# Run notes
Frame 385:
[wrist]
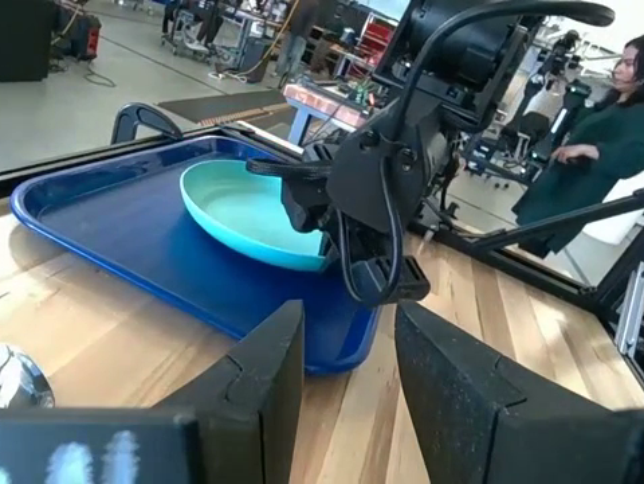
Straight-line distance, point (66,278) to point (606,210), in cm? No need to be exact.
Around 74cm.

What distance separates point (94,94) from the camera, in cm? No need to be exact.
I'd say 345cm.

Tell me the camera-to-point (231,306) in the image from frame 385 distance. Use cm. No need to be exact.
Around 39cm.

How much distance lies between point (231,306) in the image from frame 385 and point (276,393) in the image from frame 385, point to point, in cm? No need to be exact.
Best guess: 33cm.

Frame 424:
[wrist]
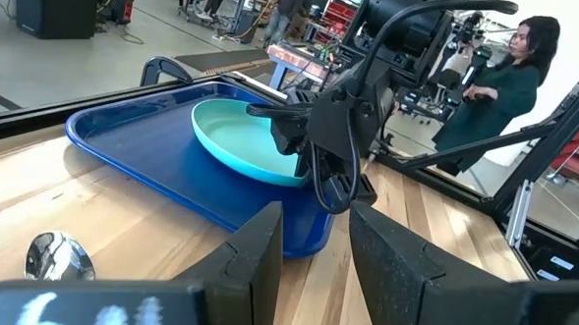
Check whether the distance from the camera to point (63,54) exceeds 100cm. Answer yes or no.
yes

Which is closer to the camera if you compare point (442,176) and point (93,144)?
That would be point (93,144).

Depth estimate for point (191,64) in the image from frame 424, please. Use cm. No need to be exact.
386cm.

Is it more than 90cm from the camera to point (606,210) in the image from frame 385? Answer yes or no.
no

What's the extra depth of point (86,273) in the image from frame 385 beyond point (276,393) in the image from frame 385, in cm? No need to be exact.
My estimate is 29cm.

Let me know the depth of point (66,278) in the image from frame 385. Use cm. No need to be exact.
Looks like 35cm.

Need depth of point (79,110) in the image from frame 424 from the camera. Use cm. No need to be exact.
Point (79,110) in the image from frame 424 sits about 43cm away.

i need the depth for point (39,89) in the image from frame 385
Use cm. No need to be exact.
Around 311cm.

